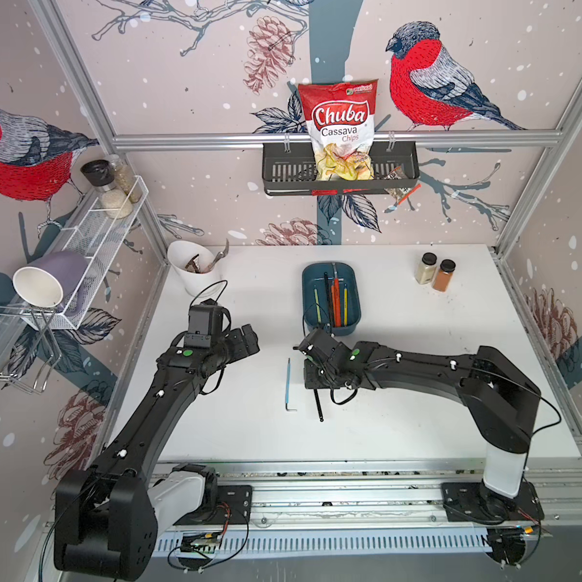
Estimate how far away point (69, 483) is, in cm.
39.7
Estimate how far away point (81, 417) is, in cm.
84.7
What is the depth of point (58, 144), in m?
0.796
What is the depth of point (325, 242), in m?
1.260
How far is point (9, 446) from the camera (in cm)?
65.6
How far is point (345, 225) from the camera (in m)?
1.222
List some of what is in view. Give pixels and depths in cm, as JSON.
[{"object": "red hex key", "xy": [337, 284], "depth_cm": 110.7}, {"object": "long black hex key", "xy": [325, 273], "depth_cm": 113.3}, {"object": "green hex key", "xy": [317, 300], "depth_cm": 109.2}, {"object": "Chuba cassava chips bag", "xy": [340, 122], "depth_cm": 82.3}, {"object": "purple white cup", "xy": [53, 278], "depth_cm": 61.8}, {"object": "pale spice bottle", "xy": [426, 270], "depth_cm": 108.7}]
